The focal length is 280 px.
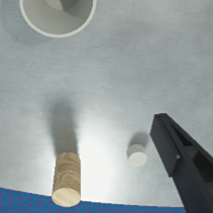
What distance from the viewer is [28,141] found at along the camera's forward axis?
1.406 ft

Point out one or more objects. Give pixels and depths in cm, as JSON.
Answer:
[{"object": "cylinder", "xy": [67, 180], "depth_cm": 38.6}, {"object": "cap", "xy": [136, 155], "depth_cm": 43.3}]

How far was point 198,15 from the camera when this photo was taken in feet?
1.170

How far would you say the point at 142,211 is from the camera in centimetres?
171.2

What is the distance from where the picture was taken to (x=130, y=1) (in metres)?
0.340
